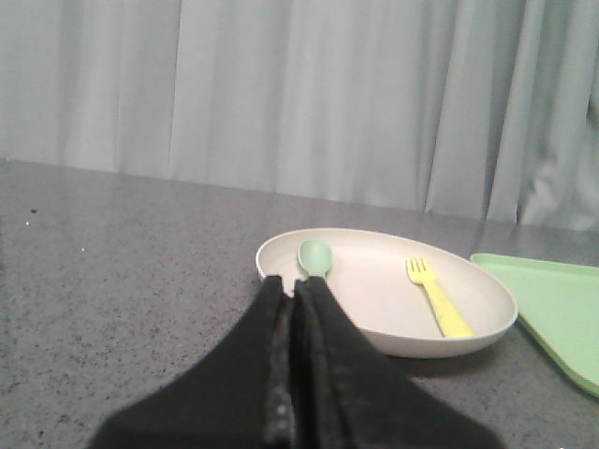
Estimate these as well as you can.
(1) What's the distance from my viewpoint to pixel (489,324) (millimetres)?
Solution: In this image, the depth of pixel (489,324) is roughly 377mm.
(2) Is pixel (66,286) less than 240mm out from the lens? Reply YES or NO.
Solution: NO
(3) distance from camera to pixel (482,17) (millimetres)?
Solution: The estimated depth of pixel (482,17) from the camera is 703mm.
(4) Is it the case that pixel (72,258) is closer to the camera than pixel (49,430)? Reply YES or NO.
Solution: NO
(5) Please give distance of pixel (66,286) from pixel (482,17). (in millimetres)
Solution: The straight-line distance between pixel (66,286) and pixel (482,17) is 669mm.
(6) What depth does the camera see pixel (536,138) at (millimetres)?
Solution: From the viewpoint of this photo, pixel (536,138) is 776mm away.
(7) Please report the distance between the lens and pixel (168,360). (in millimetres)
Solution: From the viewpoint of this photo, pixel (168,360) is 295mm away.
